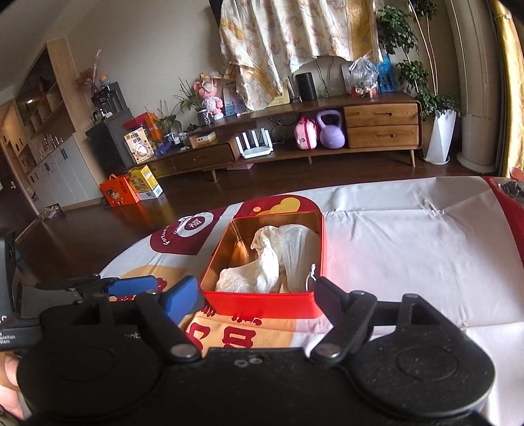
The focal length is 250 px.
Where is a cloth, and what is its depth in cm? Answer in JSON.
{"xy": [268, 39], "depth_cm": 131.7}
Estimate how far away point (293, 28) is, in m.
1.226
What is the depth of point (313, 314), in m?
0.314
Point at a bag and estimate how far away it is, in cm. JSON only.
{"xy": [306, 133], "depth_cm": 151.4}
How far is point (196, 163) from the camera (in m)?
1.868
